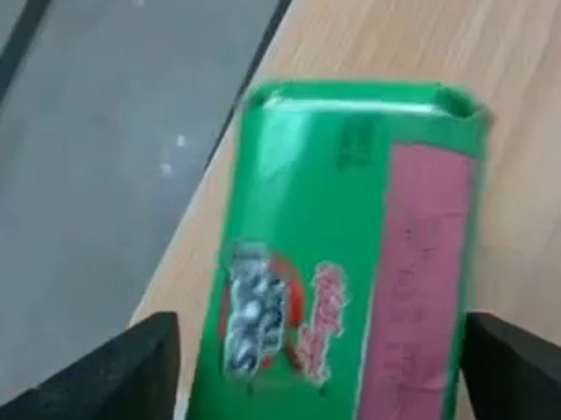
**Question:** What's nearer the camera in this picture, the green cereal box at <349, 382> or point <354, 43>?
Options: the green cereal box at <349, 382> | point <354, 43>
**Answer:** the green cereal box at <349, 382>

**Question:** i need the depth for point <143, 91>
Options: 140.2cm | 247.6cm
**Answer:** 140.2cm

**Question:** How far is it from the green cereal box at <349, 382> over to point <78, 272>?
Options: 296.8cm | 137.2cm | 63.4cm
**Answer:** 137.2cm

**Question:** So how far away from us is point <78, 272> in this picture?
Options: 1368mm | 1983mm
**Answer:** 1368mm

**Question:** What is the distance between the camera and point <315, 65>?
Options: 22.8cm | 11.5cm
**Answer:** 22.8cm

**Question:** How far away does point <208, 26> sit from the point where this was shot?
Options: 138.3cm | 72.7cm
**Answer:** 138.3cm

